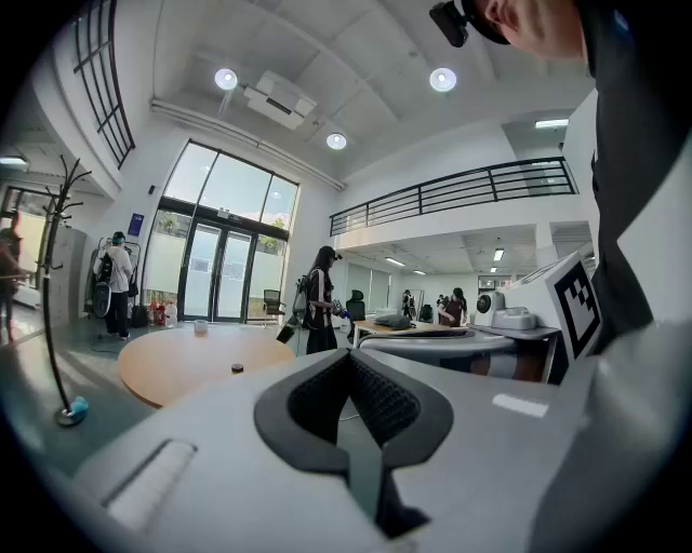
depth of the spot at pixel <383, 158> (metres)	3.95
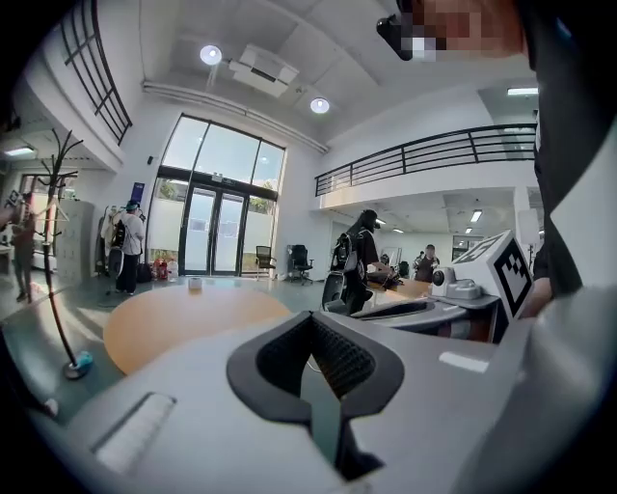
depth of the spot at pixel <335, 153> (metres)	4.24
